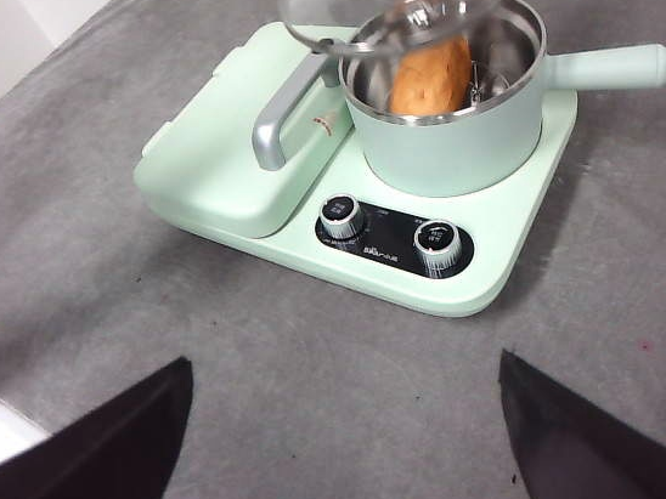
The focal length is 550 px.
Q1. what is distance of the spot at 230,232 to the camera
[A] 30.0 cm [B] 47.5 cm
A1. [B]

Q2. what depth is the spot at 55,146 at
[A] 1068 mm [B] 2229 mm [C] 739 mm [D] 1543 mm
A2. [C]

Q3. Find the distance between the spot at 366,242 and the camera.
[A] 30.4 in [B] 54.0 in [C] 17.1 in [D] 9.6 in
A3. [C]

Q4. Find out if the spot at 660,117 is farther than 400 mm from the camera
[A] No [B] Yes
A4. [B]

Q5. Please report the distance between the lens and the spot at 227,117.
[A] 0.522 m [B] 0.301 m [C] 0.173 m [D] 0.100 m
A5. [A]

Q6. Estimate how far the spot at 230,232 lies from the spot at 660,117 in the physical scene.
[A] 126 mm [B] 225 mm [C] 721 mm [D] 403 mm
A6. [D]

